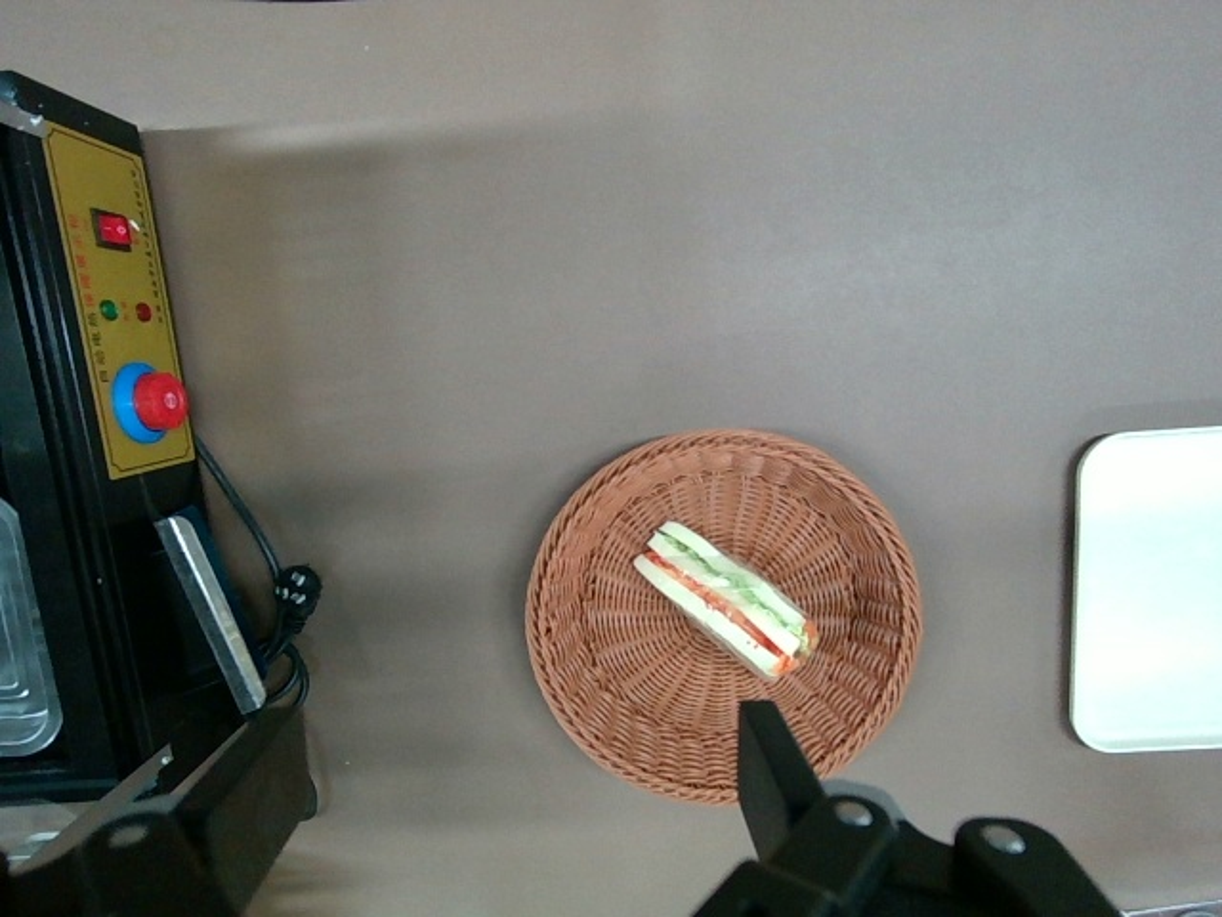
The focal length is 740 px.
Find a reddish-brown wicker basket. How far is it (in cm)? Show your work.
Position in the image: (638, 686)
Endpoints: (533, 666), (911, 559)
Apparent size = √((911 - 533)² + (666 - 559)²) = 393 px
Actual size ≈ 29.1 cm
Depth = focal length × actual size / apparent size = 740 × 29.1 / 393 = 54.8 cm
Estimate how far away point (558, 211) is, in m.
0.555
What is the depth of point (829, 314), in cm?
56.0
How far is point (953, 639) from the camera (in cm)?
60.0
